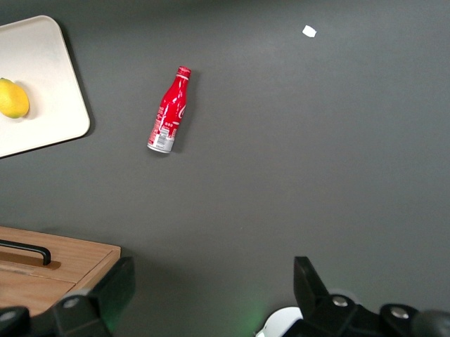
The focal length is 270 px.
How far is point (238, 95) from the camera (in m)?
0.618
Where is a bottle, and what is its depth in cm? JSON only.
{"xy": [172, 105], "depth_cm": 57.6}
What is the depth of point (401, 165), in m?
0.642
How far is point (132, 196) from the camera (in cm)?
64.8
